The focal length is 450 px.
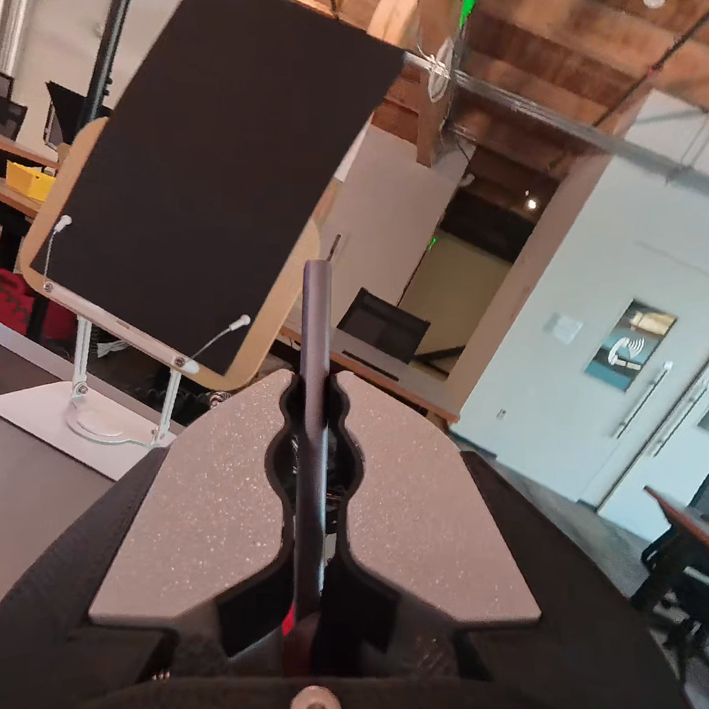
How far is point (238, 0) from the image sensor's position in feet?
1.972

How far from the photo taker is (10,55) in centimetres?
475.7

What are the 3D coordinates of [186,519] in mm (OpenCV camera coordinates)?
(-30, 29, 73)

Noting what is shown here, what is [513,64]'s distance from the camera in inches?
193.18

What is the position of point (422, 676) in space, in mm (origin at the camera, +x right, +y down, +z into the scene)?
(8, 41, 53)

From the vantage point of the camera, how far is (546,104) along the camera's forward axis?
4991 mm

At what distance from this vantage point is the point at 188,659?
0.052 m

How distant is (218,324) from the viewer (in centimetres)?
52.2

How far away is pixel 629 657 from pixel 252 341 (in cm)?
49.2

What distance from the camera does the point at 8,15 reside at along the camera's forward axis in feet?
15.537

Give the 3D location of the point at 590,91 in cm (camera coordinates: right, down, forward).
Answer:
(212.1, -235.6, 475.8)

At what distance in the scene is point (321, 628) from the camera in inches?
4.30

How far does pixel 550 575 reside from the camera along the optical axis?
70 millimetres
